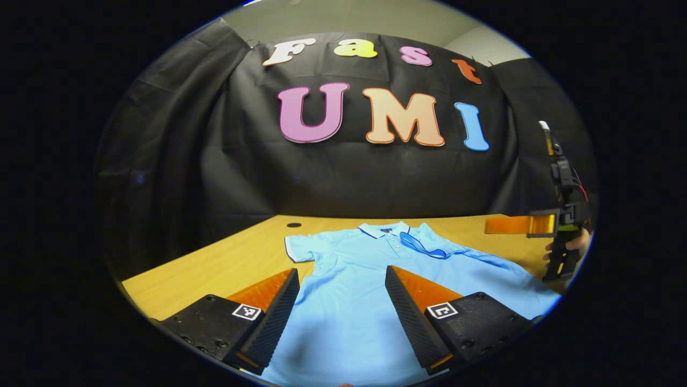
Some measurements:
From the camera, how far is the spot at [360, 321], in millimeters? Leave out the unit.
144
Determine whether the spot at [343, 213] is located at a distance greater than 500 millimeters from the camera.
Yep
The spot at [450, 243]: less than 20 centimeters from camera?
Nope
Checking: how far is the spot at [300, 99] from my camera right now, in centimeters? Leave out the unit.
60.6
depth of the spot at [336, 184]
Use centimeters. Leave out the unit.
66.4
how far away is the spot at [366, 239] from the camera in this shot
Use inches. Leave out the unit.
17.1
